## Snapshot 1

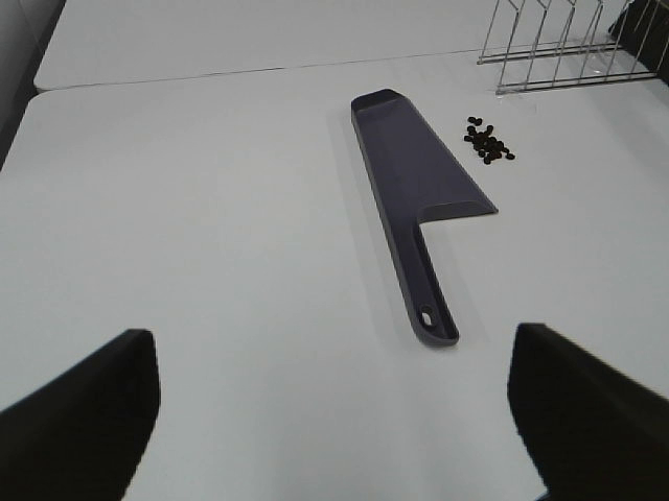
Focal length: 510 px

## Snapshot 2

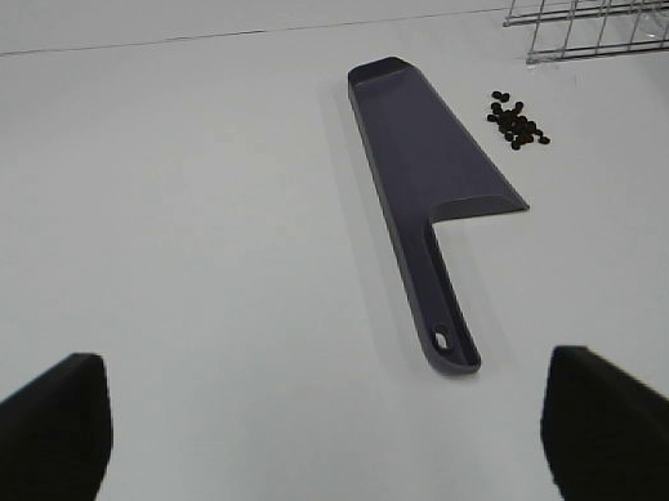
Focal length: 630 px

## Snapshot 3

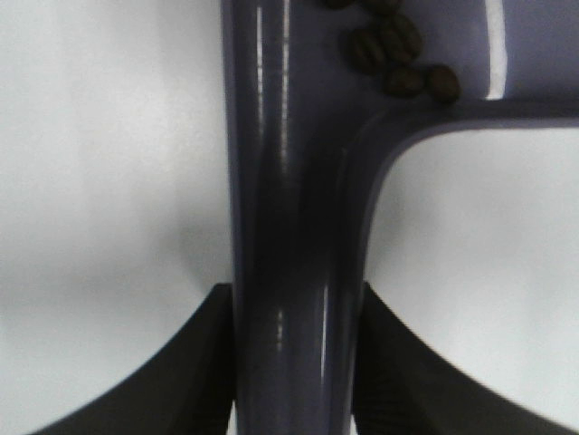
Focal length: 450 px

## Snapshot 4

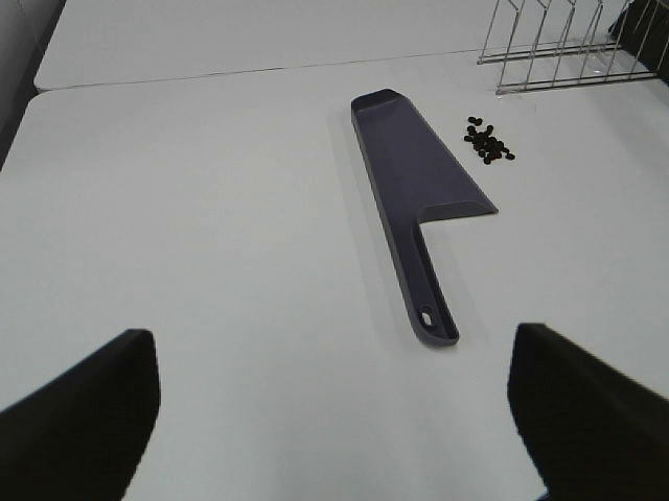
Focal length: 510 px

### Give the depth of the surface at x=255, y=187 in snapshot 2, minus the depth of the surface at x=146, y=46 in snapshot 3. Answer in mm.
398

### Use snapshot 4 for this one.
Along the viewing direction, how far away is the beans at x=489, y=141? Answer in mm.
563

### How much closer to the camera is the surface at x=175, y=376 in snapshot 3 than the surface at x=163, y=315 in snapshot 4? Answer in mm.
341

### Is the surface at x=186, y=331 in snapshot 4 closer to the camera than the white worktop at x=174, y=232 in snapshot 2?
yes

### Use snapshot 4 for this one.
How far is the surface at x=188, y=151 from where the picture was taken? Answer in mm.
552

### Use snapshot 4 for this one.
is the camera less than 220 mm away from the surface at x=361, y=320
no

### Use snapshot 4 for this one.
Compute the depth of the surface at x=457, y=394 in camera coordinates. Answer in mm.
370

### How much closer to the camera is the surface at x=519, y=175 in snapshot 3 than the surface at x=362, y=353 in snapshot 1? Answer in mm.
262

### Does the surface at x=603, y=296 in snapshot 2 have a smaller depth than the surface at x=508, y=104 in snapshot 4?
yes

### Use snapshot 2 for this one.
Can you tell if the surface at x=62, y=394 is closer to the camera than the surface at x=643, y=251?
yes

